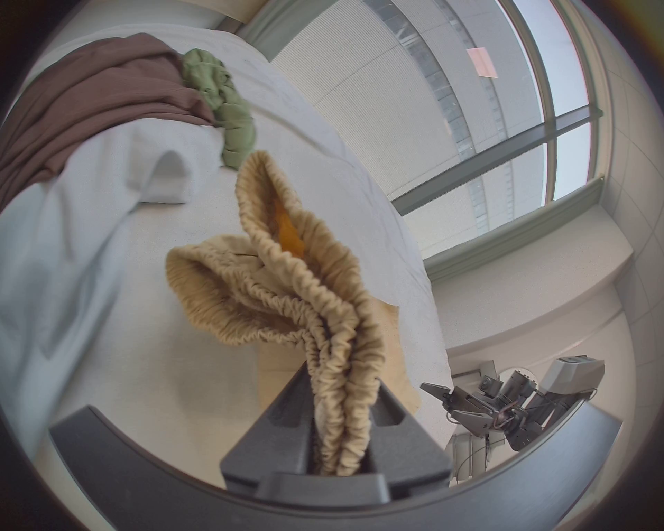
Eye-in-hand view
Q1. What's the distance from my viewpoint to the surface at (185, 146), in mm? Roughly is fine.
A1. 108 mm.

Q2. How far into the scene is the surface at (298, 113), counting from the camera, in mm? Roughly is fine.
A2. Estimated at 489 mm.

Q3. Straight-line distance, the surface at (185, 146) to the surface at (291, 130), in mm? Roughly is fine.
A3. That's roughly 364 mm.

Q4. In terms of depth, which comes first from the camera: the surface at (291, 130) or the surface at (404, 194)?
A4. Pretty sure it's the surface at (291, 130).

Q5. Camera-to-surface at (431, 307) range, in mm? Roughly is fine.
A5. Roughly 940 mm from the viewpoint.

